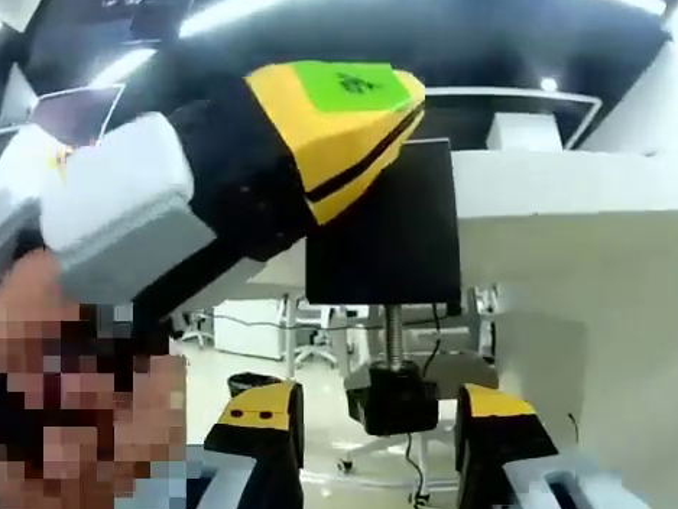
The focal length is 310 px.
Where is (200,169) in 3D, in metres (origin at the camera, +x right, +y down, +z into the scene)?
(-0.029, -0.017, 0.057)

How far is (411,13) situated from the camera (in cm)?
191.8

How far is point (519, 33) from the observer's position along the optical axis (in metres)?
1.839

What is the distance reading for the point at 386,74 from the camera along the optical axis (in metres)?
0.071

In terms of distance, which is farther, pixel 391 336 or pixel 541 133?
pixel 541 133

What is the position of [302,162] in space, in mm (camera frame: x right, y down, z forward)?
(-8, -20, 67)

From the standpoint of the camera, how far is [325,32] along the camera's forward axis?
2.224 metres

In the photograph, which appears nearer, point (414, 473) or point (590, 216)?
point (590, 216)

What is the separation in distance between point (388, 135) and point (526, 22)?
2948 millimetres

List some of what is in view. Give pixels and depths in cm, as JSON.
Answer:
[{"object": "black knob", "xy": [393, 398], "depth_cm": 10.5}, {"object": "white desk", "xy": [613, 203], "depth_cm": 7.4}, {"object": "black clamp fixture", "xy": [389, 230], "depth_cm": 9.3}]

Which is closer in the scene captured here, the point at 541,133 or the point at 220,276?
the point at 220,276

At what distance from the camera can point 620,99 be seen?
1.926 meters

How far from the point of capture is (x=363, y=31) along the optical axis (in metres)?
2.189

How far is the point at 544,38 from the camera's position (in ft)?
5.846

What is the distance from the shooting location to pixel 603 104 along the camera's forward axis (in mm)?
2303

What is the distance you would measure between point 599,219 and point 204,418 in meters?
1.852

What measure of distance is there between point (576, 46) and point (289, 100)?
10.968 feet

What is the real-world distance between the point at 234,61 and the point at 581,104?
3951 mm
